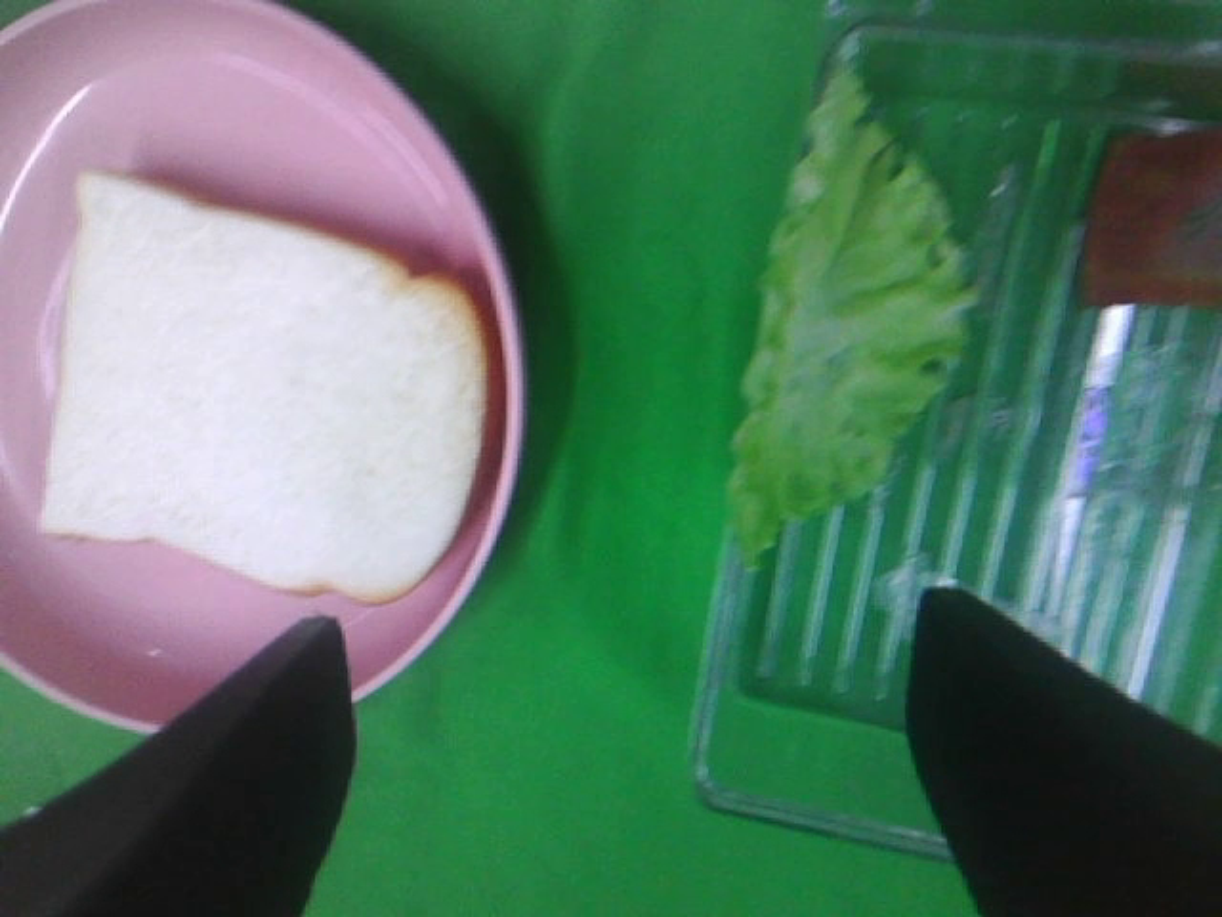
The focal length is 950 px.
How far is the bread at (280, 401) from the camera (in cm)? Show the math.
True size ~ 12.4 cm
Edges: (62, 349), (480, 449)
Size in the image = sqrt((480 - 62)**2 + (449 - 349)**2) = 430 px
Distance = focal length * true size / size in the image = 950 * 12.4 / 430 = 27.4 cm
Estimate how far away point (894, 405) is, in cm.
26.1
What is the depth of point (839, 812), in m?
0.289
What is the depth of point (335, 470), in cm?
26.4
